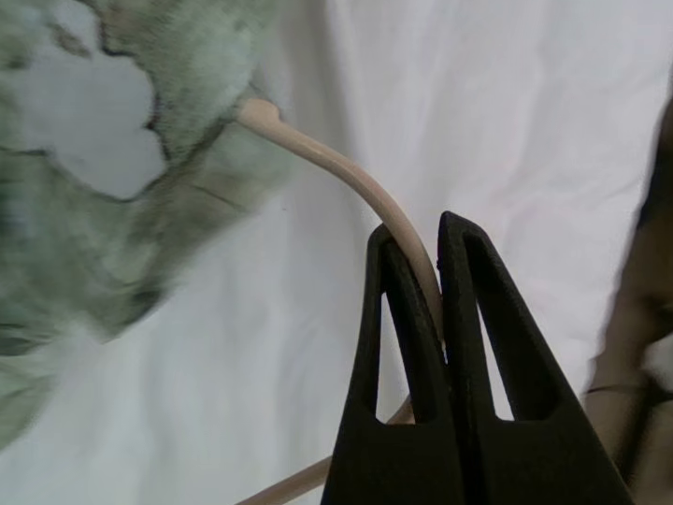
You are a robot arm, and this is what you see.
### What's the range from the camera to the spot at <35, 388>?
0.260 m

### Estimate the distance from the camera to the spot at <277, 325>.
0.288 m

### dist the spot at <277, 325> to the spot at <173, 428>?
0.067 m

### Tell me the distance from the camera to the spot at <318, 30>.
0.258 m

### Looking at this photo, what's the depth of the spot at <253, 287>?
0.280 m

### The spot at <451, 23> — depth?
0.275 m

### how far is the spot at <318, 30> from the spot at <253, 287> in real life
0.116 m

### From the camera, how far is the spot at <157, 364>?
0.275 m

